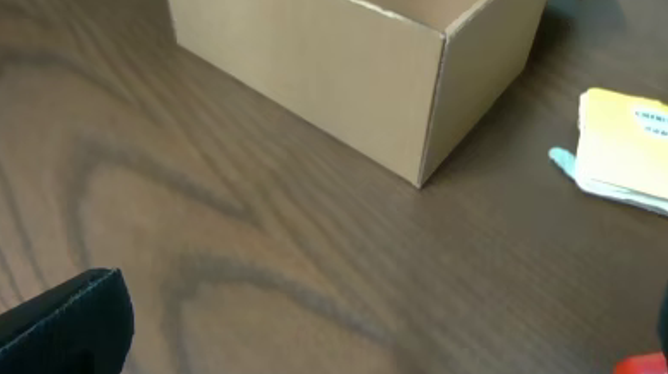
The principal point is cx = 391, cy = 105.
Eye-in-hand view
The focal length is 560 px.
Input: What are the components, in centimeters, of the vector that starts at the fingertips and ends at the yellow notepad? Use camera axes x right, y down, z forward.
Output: (14.0, -0.4, 20.5)
